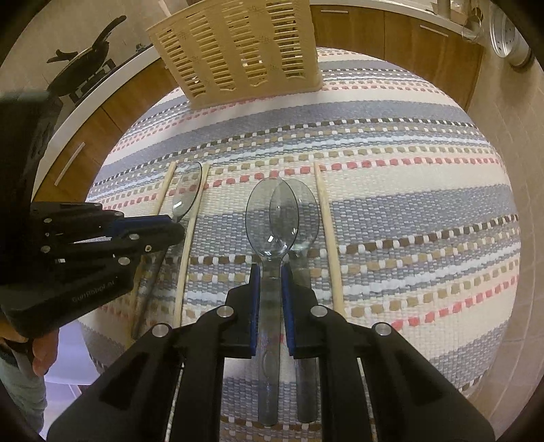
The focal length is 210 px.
Calculate the distance from the chopstick located at (x=328, y=238) to the slotted beige utensil basket located at (x=237, y=51). [m] Roughly is fine.
0.21 meters
What depth does the camera see the point at (x=208, y=236) at (m)? Roughly is fine.
0.16 meters
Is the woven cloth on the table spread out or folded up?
Spread out flat
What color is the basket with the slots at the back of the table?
The basket is beige.
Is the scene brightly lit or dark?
Brightly lit
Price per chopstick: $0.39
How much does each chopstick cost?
Each chopstick costs $0.39.
